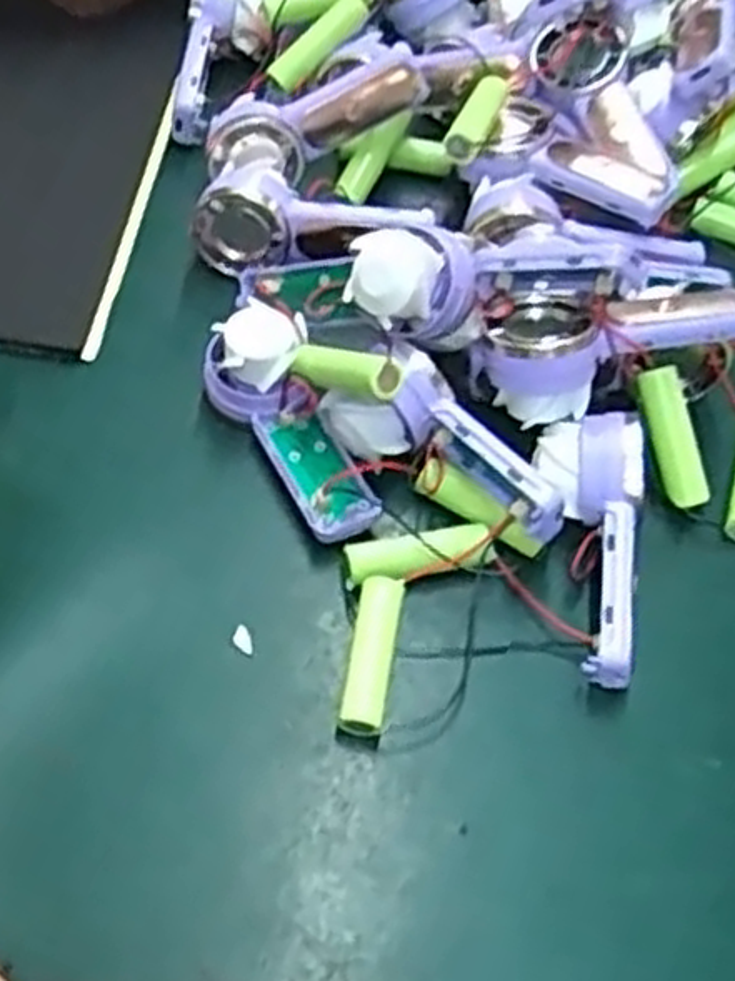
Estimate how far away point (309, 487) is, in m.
0.40
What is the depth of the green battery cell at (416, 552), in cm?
39.5
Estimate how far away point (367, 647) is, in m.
0.37
